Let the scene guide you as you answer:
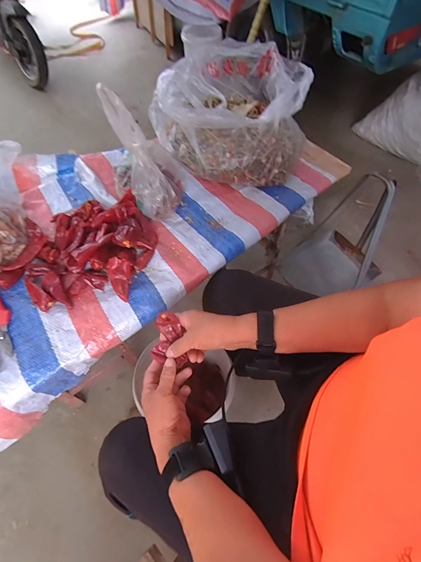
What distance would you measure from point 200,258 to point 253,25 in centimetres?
123.6

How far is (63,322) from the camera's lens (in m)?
0.522

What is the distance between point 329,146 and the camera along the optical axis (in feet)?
4.846

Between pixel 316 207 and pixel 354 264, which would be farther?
pixel 316 207

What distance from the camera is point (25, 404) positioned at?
496mm

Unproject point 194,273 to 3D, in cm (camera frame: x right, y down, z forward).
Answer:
(-3.1, -1.5, 56.9)

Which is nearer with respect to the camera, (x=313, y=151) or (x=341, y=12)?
(x=313, y=151)

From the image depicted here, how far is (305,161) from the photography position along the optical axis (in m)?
0.775

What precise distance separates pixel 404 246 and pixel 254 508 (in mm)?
1210

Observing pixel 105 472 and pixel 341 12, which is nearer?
pixel 105 472

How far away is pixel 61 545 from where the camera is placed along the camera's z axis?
2.384 ft

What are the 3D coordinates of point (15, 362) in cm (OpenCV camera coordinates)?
(-32.5, 13.6, 48.6)

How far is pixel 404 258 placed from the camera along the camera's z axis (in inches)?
46.38

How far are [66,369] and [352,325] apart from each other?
1.502 feet

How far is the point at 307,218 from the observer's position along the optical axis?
4.244 ft

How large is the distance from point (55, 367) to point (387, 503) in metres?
0.477

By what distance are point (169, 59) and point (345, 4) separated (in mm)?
1285

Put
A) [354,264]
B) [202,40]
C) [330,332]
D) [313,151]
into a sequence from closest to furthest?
[330,332] → [313,151] → [354,264] → [202,40]

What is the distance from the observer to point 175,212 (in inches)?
26.43

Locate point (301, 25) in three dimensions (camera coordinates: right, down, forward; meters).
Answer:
(0.437, -1.232, 1.406)

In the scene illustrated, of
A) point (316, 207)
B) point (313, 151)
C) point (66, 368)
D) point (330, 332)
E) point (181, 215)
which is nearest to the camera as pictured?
point (330, 332)

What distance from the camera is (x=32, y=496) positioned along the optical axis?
779 millimetres

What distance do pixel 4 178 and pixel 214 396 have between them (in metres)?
0.788
